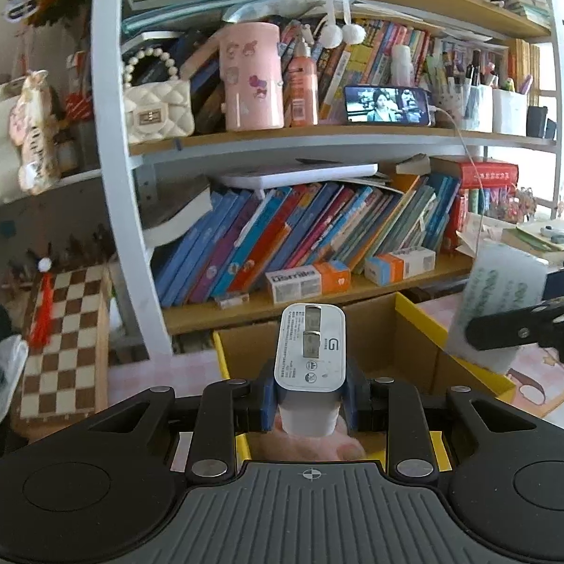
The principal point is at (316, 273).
Q: Express the location of the white charger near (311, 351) relative to the camera as a 3D vector in cm, with the axes being x right, y down, z forward.
A: (-0.1, 2.6, 12.6)
